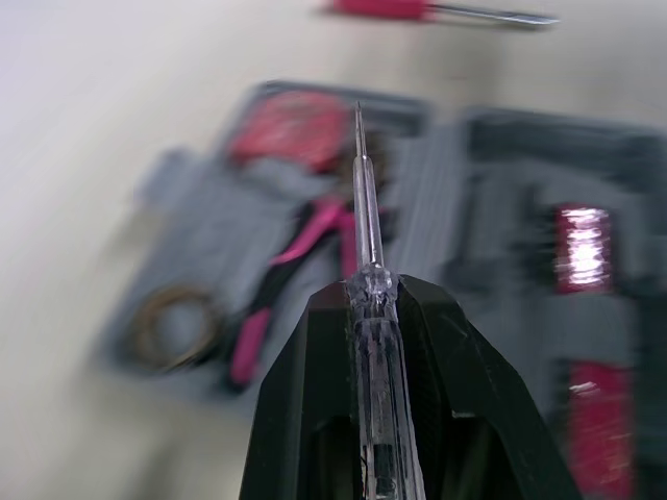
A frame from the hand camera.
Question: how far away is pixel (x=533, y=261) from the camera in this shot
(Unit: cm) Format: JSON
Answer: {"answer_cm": 18.4}

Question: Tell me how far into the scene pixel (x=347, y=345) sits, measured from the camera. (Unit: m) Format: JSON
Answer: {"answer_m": 0.069}

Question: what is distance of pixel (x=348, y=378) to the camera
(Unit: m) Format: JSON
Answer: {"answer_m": 0.062}

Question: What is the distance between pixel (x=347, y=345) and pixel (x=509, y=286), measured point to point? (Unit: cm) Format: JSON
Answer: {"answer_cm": 13.3}

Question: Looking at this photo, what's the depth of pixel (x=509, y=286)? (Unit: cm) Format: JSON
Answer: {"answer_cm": 18.0}

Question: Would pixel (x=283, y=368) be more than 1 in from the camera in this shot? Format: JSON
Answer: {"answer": true}

